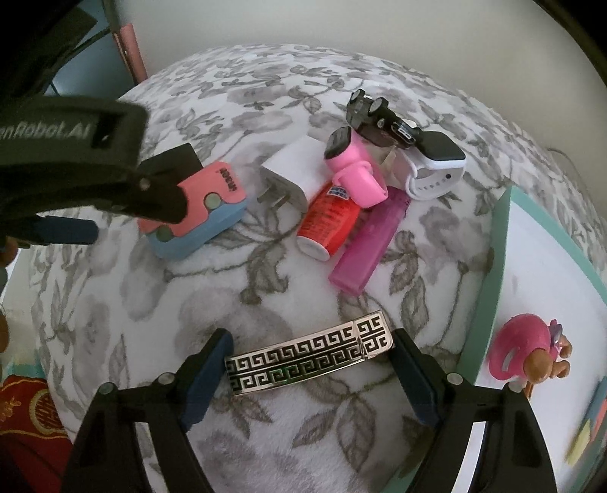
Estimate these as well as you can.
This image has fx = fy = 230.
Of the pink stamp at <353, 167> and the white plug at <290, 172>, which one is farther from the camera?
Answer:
the white plug
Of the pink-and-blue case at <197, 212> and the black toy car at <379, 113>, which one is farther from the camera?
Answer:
the pink-and-blue case
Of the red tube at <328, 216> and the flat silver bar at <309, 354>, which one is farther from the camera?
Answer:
the red tube
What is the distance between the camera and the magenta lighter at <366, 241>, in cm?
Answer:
12.9 cm
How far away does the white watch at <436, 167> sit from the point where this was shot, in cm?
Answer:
11.3 cm
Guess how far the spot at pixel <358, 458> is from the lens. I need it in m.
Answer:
0.090 m
